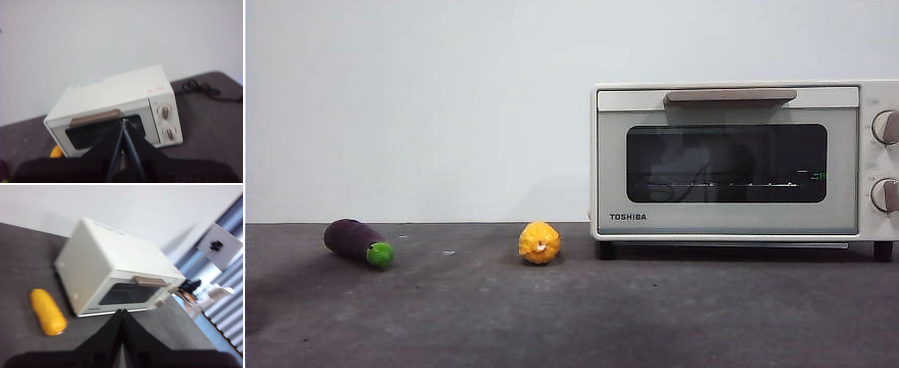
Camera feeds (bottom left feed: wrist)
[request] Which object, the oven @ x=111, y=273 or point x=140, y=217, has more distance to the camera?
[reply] point x=140, y=217
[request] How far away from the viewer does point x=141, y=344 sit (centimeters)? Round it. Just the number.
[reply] 8
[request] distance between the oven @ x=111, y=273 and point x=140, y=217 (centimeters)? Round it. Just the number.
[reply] 63
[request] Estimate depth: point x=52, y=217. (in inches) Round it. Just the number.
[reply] 28
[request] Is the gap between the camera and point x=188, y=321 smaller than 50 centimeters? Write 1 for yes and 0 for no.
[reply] 0
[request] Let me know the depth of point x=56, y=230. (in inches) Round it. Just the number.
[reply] 29
